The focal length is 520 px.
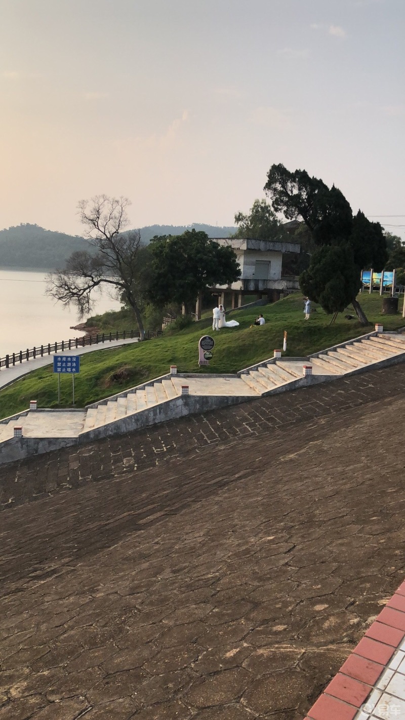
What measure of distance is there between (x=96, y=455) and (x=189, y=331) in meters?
19.0

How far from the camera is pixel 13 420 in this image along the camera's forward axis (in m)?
17.0

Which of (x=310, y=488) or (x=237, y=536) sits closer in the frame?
(x=237, y=536)

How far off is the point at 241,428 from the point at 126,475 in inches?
128

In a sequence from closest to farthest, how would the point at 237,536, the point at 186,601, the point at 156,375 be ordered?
1. the point at 186,601
2. the point at 237,536
3. the point at 156,375

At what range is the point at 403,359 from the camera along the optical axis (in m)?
16.0

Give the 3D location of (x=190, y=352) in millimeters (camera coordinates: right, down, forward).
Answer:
(-520, -329, 22000)

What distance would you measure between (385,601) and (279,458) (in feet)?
17.9

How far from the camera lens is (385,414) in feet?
34.7

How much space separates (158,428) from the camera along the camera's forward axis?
46.1ft

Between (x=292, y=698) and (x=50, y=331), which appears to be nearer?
(x=292, y=698)

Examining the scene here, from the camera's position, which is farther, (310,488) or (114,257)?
(114,257)

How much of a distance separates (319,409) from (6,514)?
7.61 meters

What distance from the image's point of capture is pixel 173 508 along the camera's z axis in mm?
7629

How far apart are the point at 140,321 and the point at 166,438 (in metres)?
24.1

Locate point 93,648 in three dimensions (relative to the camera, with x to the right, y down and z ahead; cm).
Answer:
(-85, 224, 407)

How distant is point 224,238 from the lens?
39.8 m

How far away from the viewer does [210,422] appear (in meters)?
13.8

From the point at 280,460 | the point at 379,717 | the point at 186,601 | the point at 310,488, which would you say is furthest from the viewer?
the point at 280,460

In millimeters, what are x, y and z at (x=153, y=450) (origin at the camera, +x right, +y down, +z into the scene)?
(-1171, 2179, 12570)

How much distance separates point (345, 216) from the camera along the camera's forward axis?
24.0 metres

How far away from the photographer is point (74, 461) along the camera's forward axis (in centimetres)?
1290

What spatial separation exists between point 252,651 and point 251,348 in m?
17.1
